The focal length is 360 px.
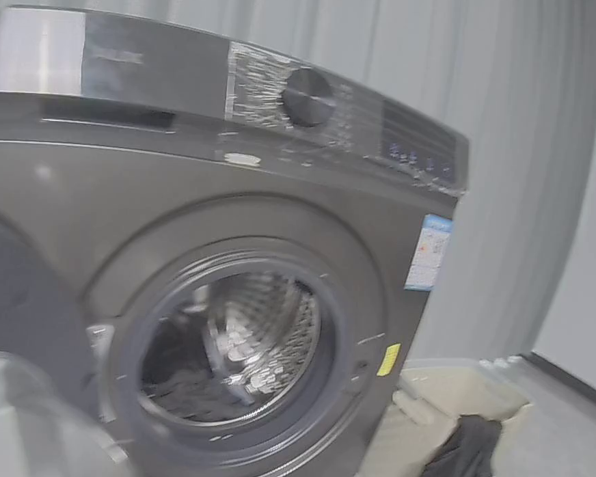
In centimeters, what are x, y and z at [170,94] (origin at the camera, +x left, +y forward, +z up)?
(10.8, 30.3, 13.3)

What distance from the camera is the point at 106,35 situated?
27.3 cm

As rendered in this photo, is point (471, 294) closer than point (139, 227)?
No

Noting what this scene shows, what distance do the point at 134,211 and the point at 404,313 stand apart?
1.355 feet

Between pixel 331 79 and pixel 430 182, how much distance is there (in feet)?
0.630

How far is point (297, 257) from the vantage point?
1.412 feet

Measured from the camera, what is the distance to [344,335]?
1.621 ft

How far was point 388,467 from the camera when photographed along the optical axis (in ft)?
2.565

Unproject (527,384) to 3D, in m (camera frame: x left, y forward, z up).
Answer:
(-1.424, 1.883, -0.784)

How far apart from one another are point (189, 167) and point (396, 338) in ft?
1.324

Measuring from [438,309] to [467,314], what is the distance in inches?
9.74

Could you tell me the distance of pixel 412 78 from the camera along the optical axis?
1.158 meters

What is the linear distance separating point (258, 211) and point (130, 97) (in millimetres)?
173

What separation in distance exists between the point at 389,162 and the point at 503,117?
1.334m

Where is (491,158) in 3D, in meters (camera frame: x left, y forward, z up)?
(-0.808, 1.464, 0.357)

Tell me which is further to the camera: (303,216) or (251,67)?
(303,216)

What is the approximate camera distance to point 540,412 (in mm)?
1550

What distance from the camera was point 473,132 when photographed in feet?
4.509

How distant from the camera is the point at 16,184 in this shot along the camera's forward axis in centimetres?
25.7

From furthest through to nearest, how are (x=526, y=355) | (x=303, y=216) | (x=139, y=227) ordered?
(x=526, y=355)
(x=303, y=216)
(x=139, y=227)

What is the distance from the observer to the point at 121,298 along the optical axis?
335 millimetres

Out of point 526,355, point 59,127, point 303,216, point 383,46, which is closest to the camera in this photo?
point 59,127

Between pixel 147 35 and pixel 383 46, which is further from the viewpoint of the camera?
pixel 383 46
